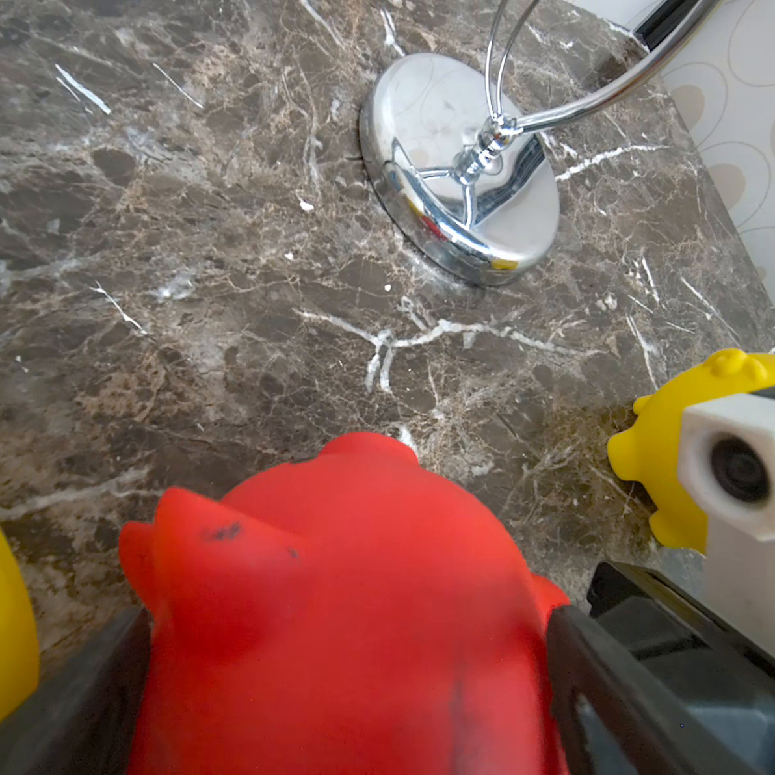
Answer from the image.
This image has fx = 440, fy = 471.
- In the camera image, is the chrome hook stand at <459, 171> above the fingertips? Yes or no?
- Yes.
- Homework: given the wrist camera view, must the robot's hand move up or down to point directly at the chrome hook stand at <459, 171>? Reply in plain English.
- To point straight at the chrome hook stand at <459, 171>, the robot's hand shifts in its camera picture up.
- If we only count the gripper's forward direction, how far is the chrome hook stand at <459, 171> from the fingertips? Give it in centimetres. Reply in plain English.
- The gripper's remaining advance to be level with the chrome hook stand at <459, 171> is 21.5 cm.
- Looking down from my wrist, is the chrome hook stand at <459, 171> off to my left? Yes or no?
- No.
